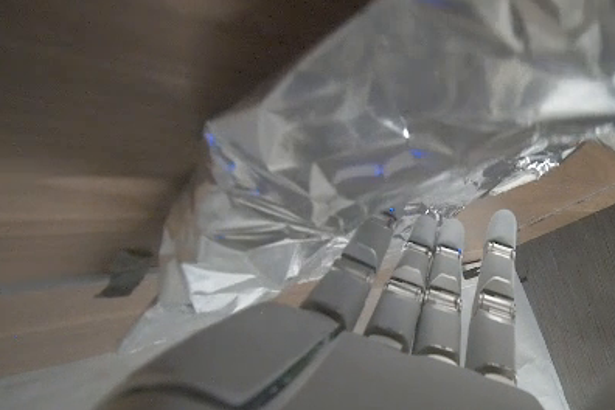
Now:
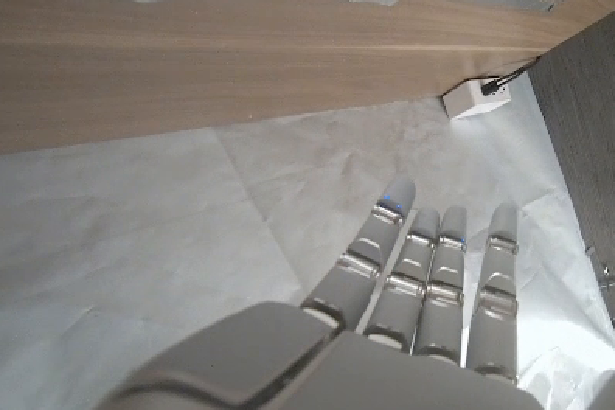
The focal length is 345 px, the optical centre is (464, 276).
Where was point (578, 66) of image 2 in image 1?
[555, 229]
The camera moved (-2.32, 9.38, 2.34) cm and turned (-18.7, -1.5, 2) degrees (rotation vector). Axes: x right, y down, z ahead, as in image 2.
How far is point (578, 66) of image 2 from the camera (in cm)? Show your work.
Match in image 1: (555, 229)
Lens distortion: small, but non-square pixels can throw off triangulation
Depth ≈ 160.7 cm
